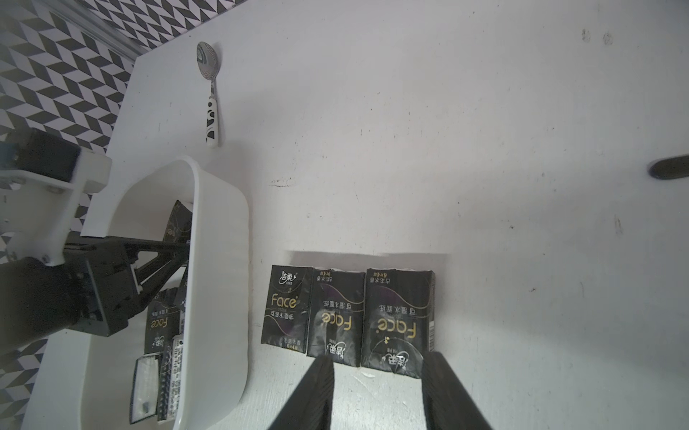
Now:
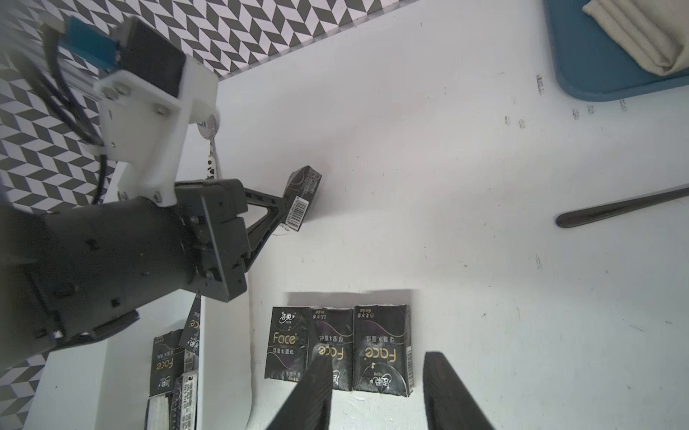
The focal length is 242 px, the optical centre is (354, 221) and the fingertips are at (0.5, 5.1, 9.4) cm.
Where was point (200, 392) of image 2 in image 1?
[185, 360]
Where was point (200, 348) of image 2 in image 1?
[187, 314]
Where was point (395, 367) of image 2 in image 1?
[414, 344]
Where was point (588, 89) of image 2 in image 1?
out of view
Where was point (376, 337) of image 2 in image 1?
[393, 306]
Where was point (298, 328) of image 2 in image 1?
[300, 290]
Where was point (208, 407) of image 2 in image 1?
[196, 374]
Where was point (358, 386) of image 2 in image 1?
[367, 362]
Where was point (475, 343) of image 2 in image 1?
[520, 323]
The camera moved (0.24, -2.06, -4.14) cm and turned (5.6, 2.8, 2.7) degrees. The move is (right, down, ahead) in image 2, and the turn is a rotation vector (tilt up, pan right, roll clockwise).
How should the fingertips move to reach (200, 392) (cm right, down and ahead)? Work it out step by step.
Same point in image 1: (185, 360)
Lens distortion: small
Without the rotation = (185, 360) rotated by (-5.6, -2.8, -2.7) degrees = (162, 409)
Disparity in x = 162 − 200 = -38 px
Pixels from centre = 162 − 354 = -192 px
Depth = (focal length × move right − pixels from centre × move ahead) / disparity = (242 × 0.24 − (-192) × (-4.14)) / (-38) = (58.08 − 794.88) / (-38) = -736.8 / (-38) = 19.4 cm
Right of the camera ≈ -12.5 cm
Down from the camera ≈ 12.8 cm
Offset = (right, down, depth) − fingertips = (-12.5, 12.8, 19.4) − (0.5, 5.1, 9.4) = (-13.0, 7.7, 10.0) cm
Would closing now pinch that exact spot? no
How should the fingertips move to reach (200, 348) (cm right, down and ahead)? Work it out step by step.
Same point in image 1: (187, 314)
Lens distortion: small
Without the rotation = (187, 314) rotated by (-5.6, -2.8, -2.7) degrees = (166, 355)
Disparity in x = 166 − 200 = -34 px
Pixels from centre = 166 − 354 = -188 px
Depth = (focal length × move right − pixels from centre × move ahead) / disparity = (242 × 0.24 − (-188) × (-4.14)) / (-34) = (58.08 − 778.32) / (-34) = -720.24 / (-34) = 21.2 cm
Right of the camera ≈ -13.6 cm
Down from the camera ≈ 10.4 cm
Offset = (right, down, depth) − fingertips = (-13.6, 10.4, 21.2) − (0.5, 5.1, 9.4) = (-14.1, 5.3, 11.8) cm
Would closing now pinch that exact spot? no
